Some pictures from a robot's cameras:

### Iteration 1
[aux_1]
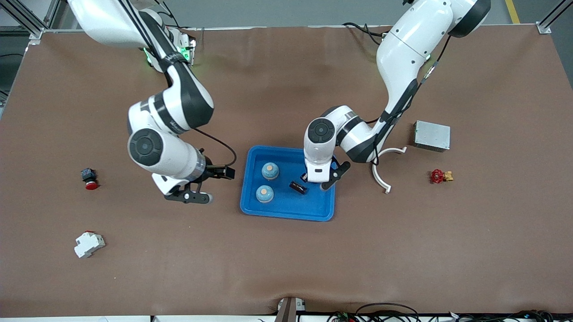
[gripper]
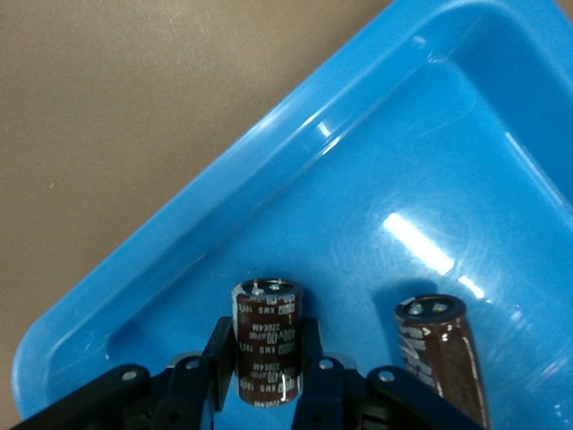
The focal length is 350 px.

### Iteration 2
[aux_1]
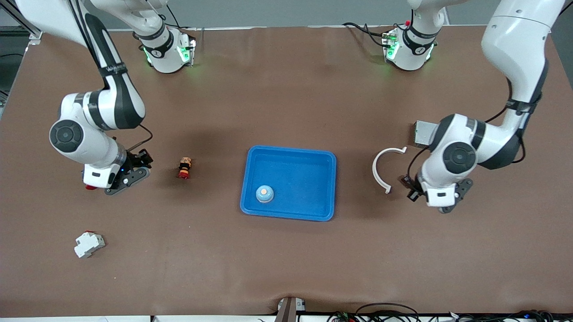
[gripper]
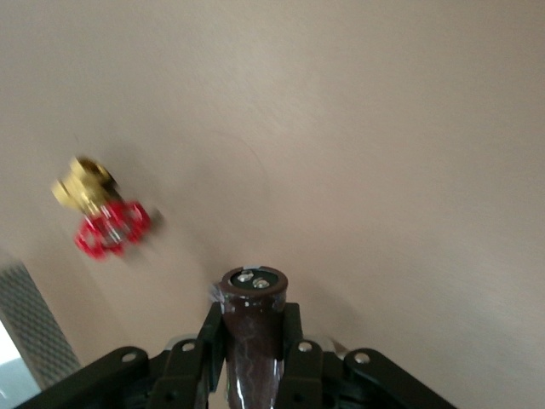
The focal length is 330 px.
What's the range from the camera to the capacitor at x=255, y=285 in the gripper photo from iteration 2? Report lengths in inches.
5.6 in
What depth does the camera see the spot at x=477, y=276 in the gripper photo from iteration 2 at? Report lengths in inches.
8.9 in
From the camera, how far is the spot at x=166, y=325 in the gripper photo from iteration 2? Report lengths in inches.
10.5 in
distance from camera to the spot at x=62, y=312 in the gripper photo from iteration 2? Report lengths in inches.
11.1 in
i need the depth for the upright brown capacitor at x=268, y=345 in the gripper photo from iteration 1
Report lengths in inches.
5.5 in
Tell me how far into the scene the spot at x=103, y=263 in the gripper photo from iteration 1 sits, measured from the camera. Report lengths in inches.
5.3 in
